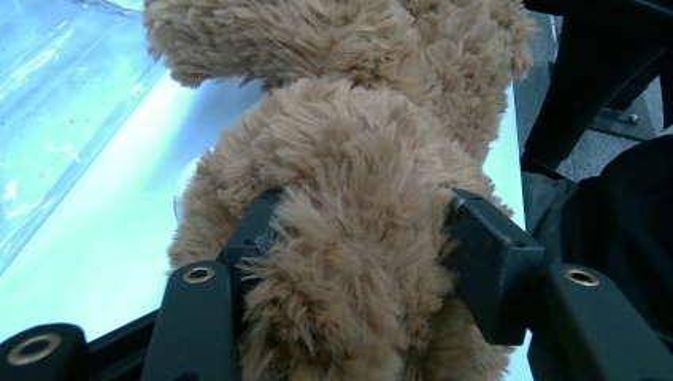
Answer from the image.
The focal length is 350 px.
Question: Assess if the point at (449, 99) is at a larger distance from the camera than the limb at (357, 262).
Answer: Yes.

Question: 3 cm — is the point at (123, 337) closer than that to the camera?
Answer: No.

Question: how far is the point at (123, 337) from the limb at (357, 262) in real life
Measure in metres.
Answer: Best guess: 0.048 m.

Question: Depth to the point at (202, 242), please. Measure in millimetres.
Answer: 103 mm or so.

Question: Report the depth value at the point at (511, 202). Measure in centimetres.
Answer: Estimated at 23.1 cm.

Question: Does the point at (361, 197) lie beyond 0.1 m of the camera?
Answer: No.

